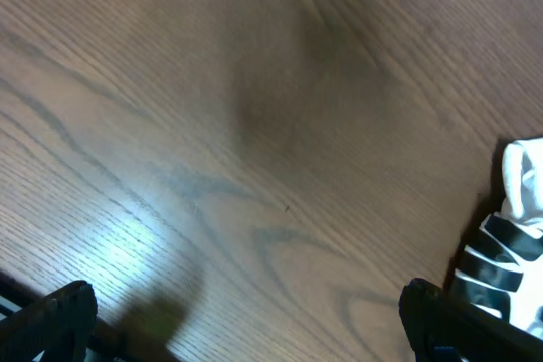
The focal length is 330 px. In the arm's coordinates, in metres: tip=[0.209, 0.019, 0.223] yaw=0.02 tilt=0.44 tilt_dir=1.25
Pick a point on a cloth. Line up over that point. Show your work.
Cloth: at (512, 267)
Where the gripper would land: (212, 205)
Offset right in the picture ≈ 0.307 m
Offset up in the picture ≈ -0.064 m
Picture right, in the arm's axes = (cos(yaw), sin(yaw)) = (cos(0.02), sin(0.02)) = (1.000, 0.020)
Picture up, in the arm's axes = (-sin(yaw), cos(yaw)) = (-0.020, 1.000)
Move = offset right * picture right + offset up * picture up = 0.307 * (1.000, 0.020) + (-0.064) * (-0.020, 1.000) = (0.308, -0.058) m
New position = tip + move = (0.209, 0.019) + (0.308, -0.058) = (0.517, -0.039) m
Distance to move = sqrt(0.308^2 + (-0.058)^2) = 0.313 m
Already lined up (within 0.02 m)? 0.313 >= 0.02, so no
